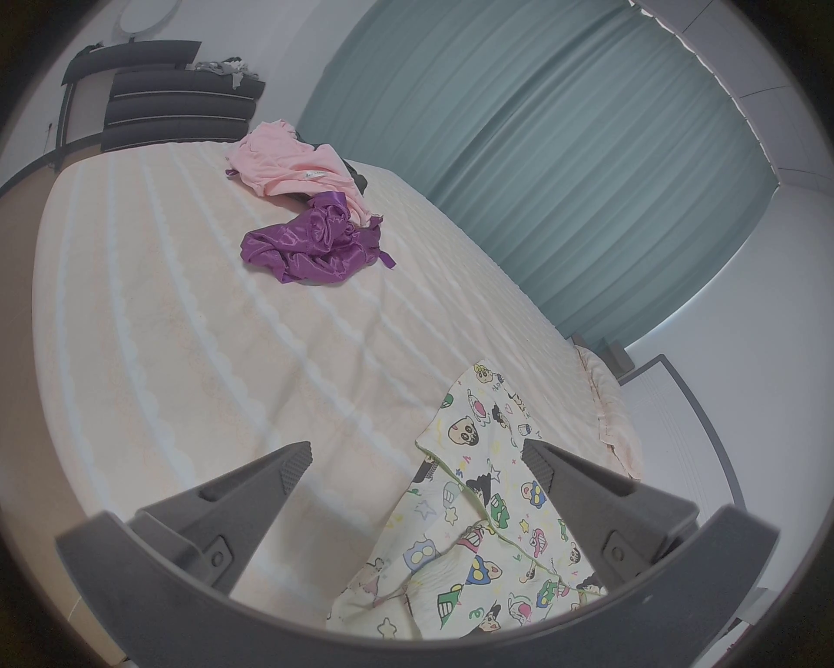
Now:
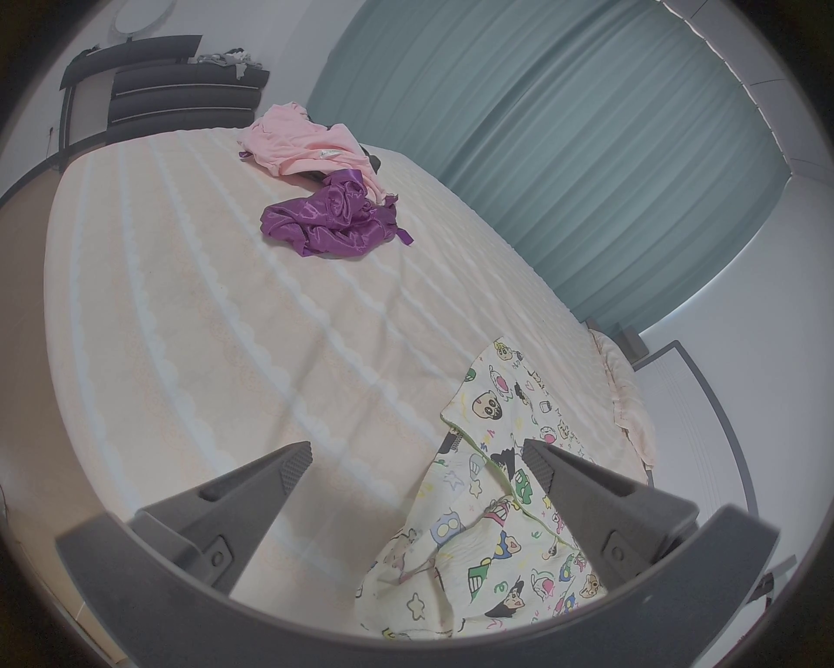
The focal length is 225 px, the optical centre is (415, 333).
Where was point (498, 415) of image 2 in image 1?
[474, 441]
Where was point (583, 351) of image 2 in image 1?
[567, 368]
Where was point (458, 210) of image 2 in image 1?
[445, 229]
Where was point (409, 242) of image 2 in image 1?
[392, 265]
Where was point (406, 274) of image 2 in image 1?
[386, 299]
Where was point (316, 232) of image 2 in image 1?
[296, 258]
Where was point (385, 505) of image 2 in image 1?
[358, 534]
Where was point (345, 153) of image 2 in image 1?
[330, 174]
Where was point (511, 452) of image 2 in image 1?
[487, 477]
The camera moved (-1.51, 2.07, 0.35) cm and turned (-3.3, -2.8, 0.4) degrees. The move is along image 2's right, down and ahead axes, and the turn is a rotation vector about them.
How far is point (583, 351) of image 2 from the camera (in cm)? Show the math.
Same point in image 1: (567, 368)
Lens distortion: too large to triangulate
Depth by eye ≈ 79.6 cm
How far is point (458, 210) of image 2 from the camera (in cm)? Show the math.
Same point in image 1: (445, 229)
Lens distortion: too large to triangulate
Depth by eye ≈ 89.2 cm
